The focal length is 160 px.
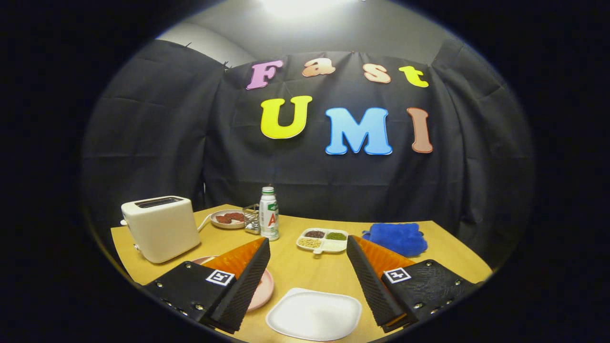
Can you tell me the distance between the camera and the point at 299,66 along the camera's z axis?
833 mm

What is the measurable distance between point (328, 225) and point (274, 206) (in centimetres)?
26.7

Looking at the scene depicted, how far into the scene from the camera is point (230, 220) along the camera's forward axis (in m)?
0.590

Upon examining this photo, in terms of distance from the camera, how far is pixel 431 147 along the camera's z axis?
0.658 meters

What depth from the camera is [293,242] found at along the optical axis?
467 millimetres

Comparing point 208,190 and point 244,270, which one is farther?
point 208,190

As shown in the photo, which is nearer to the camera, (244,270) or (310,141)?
(244,270)

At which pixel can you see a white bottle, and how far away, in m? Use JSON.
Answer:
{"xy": [269, 214], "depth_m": 0.472}

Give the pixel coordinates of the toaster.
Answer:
(161,227)

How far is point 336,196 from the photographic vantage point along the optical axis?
0.782 m

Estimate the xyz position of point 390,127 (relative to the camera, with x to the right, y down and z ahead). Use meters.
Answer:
(0.423, -0.306, 0.711)

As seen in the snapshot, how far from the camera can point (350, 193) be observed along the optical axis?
30.17 inches

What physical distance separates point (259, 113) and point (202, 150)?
0.516 metres

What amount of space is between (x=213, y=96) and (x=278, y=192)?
1005mm

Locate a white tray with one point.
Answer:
(314,315)

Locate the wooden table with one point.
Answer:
(457,259)

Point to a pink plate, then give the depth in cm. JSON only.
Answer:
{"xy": [263, 289], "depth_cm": 21.3}

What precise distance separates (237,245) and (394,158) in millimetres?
810

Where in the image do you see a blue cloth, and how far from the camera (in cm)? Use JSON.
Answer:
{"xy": [398, 237], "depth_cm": 34.6}

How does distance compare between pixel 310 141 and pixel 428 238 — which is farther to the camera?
pixel 310 141

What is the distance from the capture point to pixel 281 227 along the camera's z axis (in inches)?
23.52

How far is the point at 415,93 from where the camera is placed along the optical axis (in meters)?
0.659

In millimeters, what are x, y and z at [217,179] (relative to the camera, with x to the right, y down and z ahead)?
(-620, 12, 912)
